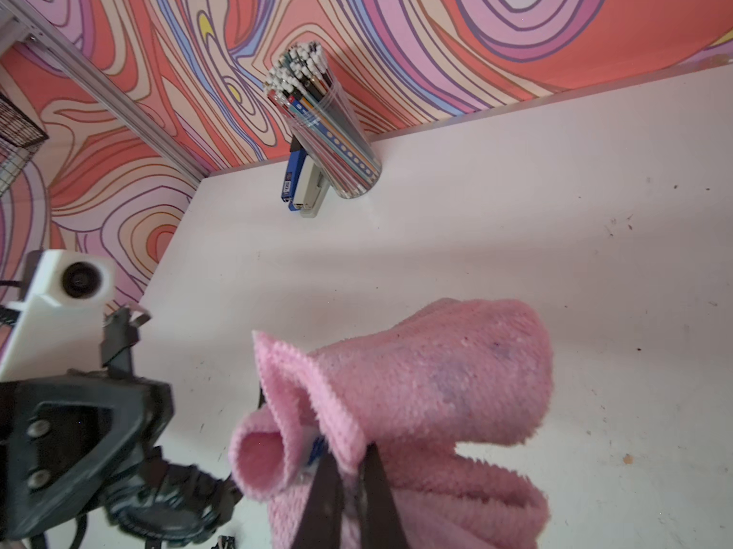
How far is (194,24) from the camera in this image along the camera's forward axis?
1.629 feet

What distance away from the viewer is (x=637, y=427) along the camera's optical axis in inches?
10.02

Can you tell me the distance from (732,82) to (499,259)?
0.286 m

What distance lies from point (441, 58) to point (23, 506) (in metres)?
0.560

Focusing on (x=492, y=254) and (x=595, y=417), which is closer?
(x=595, y=417)

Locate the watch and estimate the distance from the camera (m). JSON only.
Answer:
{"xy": [162, 509], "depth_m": 0.155}

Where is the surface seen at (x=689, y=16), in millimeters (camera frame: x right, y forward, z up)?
(349, 357, 260)

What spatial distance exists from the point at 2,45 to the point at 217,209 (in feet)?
1.296

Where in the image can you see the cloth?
[411, 384]

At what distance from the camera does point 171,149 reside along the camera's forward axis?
0.746 metres

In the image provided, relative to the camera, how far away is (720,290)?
0.270m

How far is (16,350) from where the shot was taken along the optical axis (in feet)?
0.578

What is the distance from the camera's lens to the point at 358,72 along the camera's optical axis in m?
0.500

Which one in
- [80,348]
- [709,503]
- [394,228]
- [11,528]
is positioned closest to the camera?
[11,528]

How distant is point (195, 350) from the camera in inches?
20.47

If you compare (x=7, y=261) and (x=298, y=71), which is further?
(x=7, y=261)

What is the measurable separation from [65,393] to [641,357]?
1.297 ft

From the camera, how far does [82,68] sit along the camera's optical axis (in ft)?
1.966

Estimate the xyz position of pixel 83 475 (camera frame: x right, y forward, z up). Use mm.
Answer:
(-131, 145, -87)
